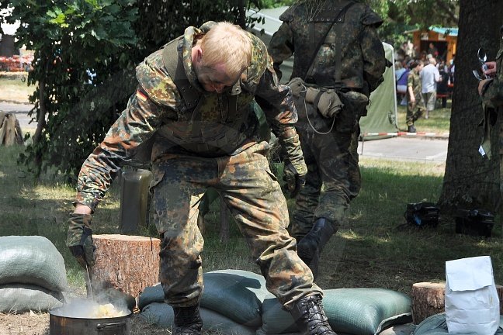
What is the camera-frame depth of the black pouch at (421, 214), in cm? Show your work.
Opposite edges: (404, 214), (439, 214)
Actual span across the line of sight: about 36.5 cm
Span in pixels = 439 - 404 = 35 px
Focal length: about 1660 px
Depth = focal length * actual span / span in pixels = 1660 * 36.5 / 35 = 1731.1 cm
